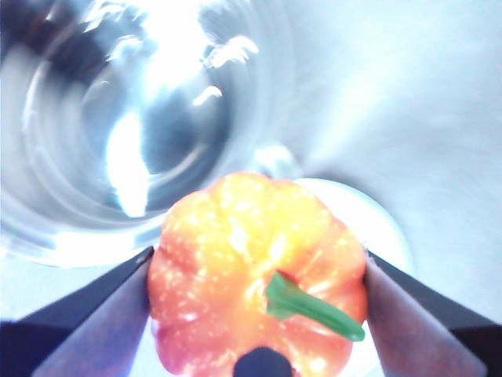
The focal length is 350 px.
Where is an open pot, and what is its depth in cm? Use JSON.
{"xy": [132, 125], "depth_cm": 34.2}
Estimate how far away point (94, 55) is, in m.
0.326
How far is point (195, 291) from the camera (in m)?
0.108
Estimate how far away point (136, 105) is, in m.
0.342
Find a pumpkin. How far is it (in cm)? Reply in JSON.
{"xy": [259, 271], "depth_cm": 10.7}
